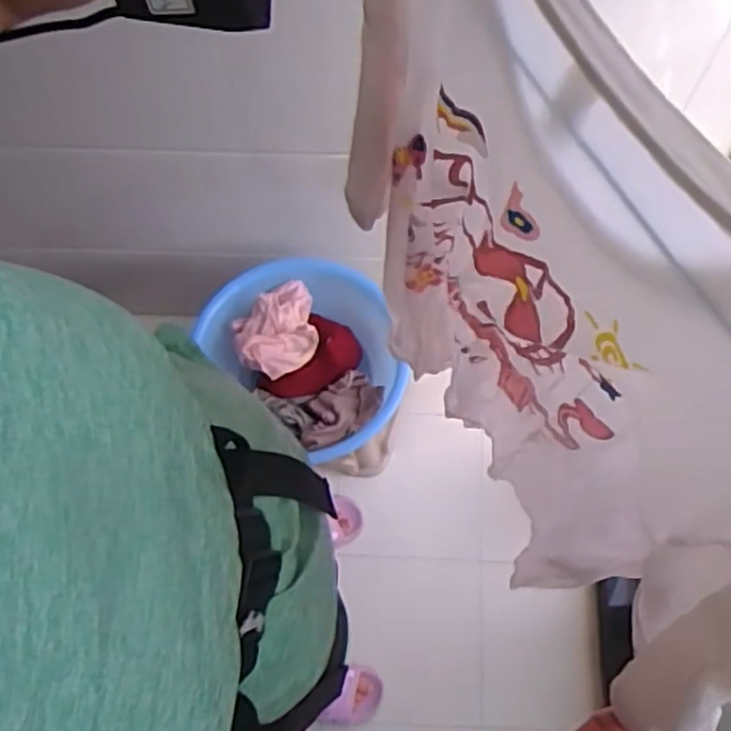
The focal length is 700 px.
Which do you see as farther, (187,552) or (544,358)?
(544,358)

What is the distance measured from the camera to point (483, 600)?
1330mm

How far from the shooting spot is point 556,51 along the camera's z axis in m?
0.29

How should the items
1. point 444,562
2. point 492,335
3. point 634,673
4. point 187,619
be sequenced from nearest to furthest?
point 187,619, point 634,673, point 492,335, point 444,562

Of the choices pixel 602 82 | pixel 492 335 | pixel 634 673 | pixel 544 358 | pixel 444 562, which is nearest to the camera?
pixel 602 82

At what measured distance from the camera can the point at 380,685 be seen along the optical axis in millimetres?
1284

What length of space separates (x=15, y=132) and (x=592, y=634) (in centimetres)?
124.5

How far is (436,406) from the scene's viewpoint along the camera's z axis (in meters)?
1.43

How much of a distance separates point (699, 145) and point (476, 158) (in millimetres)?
185

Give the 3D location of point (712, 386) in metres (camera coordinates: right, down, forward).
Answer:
(0.153, 0.009, 0.302)

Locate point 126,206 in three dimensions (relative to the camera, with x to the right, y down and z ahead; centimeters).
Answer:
(-44.0, -29.3, 131.8)

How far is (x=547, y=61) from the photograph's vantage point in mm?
296

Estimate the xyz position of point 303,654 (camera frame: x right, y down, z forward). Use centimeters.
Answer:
(-4.0, 18.9, 45.9)

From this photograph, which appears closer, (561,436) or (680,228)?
(680,228)

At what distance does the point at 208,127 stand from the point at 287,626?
2.499ft

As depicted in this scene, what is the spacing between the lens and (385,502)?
4.653ft

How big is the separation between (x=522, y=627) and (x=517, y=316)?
100.1 cm

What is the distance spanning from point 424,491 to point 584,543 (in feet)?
2.85

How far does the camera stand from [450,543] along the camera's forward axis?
1.38 metres

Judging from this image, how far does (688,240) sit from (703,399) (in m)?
0.09

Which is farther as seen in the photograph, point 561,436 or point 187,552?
point 561,436

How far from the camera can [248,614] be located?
0.40 m

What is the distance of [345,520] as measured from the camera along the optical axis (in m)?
1.37
